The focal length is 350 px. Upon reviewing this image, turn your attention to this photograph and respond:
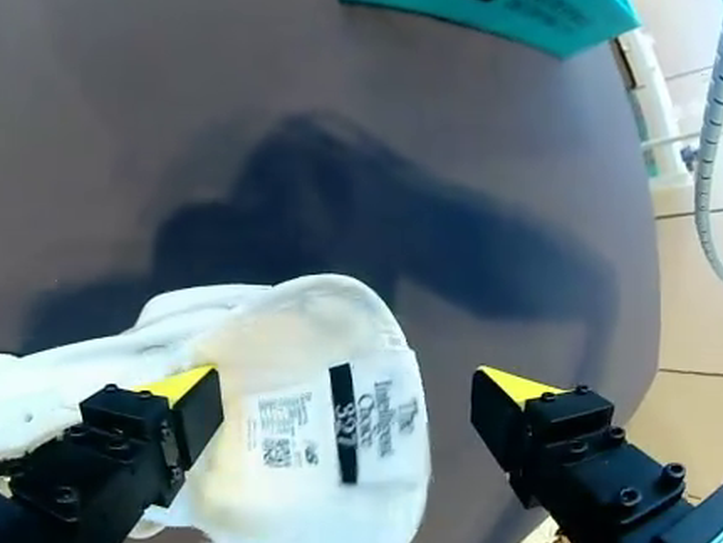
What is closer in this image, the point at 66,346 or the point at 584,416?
the point at 584,416

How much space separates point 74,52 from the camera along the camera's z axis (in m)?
0.133

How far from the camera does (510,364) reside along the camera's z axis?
0.303 meters

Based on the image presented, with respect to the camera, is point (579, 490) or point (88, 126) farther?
point (88, 126)

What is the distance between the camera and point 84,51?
5.39 inches

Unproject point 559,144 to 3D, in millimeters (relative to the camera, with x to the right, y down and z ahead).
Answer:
(234, -143, 348)

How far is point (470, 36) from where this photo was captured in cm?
28.4

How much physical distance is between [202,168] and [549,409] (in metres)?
0.198

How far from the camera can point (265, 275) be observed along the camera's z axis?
20.1 centimetres

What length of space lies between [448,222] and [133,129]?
0.228 meters

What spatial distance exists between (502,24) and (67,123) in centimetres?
39.2

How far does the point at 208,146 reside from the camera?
183 millimetres

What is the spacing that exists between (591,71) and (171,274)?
63.9cm

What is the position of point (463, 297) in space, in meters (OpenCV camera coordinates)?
(0.081, 0.021, 0.272)

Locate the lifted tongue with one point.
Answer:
(326, 436)

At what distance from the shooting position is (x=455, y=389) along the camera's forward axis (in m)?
0.270

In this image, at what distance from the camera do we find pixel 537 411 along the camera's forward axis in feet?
0.251

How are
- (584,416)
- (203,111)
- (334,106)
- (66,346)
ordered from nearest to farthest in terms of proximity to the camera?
(584,416)
(66,346)
(203,111)
(334,106)
